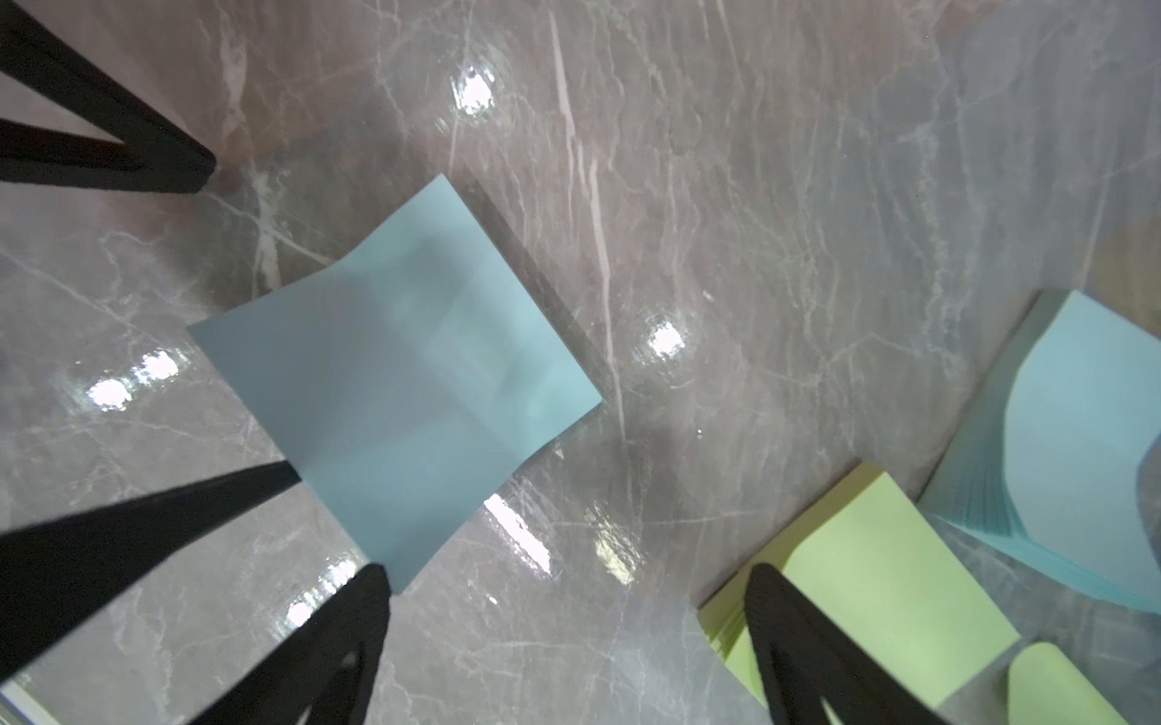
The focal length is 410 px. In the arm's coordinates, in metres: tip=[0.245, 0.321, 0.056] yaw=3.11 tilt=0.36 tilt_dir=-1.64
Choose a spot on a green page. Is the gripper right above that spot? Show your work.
Green page: pixel (1037, 668)
Where the gripper would land: (569, 499)
Gap right in the image ≈ 0.168 m
Gap up in the image ≈ -0.059 m
Image right, in the arm's axes = (cos(yaw), sin(yaw)) = (cos(3.11), sin(3.11)) = (-1.000, 0.032)
Image up, in the arm's axes = (-sin(yaw), cos(yaw)) = (-0.032, -1.000)
Move = gap right × image right + gap up × image up = 0.168 × (-1.000, 0.032) + (-0.059) × (-0.032, -1.000) = (-0.166, 0.064) m
New position = tip + move = (0.245, 0.321) + (-0.166, 0.064) = (0.079, 0.385) m
Length of the move = √((-0.166)² + 0.064²) = 0.178 m
Lined up (within 0.02 m)? 0.178 ≥ 0.02, so no
